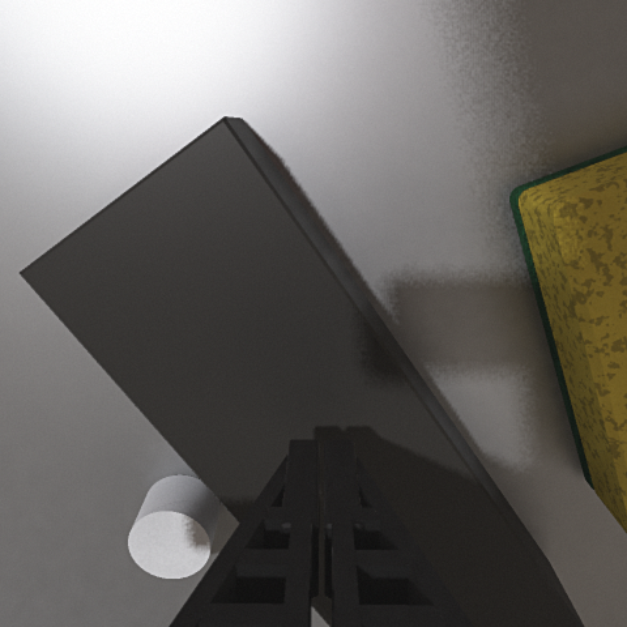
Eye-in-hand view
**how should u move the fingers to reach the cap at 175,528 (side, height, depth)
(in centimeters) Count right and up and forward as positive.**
[-4.2, -4.0, 3.0]

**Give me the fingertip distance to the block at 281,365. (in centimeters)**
2.5

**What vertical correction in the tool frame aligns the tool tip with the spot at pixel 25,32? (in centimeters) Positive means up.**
9.3

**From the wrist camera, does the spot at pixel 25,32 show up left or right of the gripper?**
left

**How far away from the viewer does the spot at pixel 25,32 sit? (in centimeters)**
13.9

